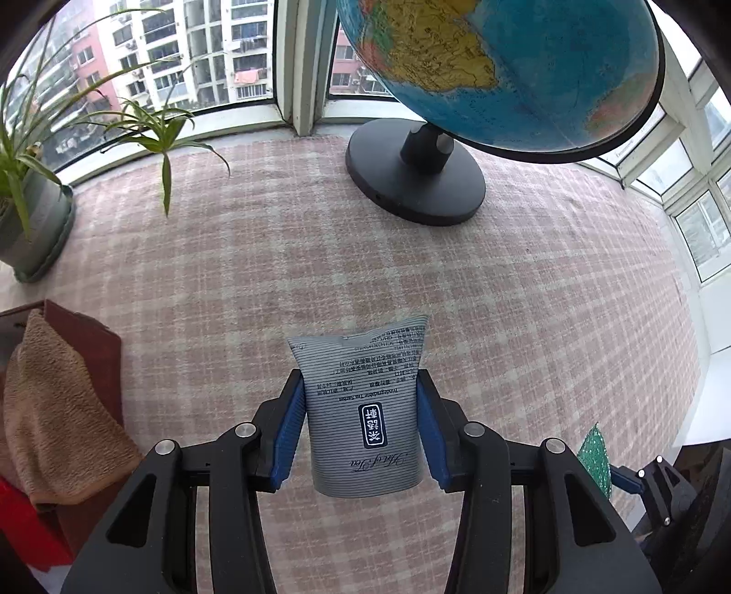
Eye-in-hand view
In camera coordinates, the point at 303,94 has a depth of 23.9 cm.
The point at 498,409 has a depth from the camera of 22.1 cm.
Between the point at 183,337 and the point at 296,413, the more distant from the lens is the point at 183,337.
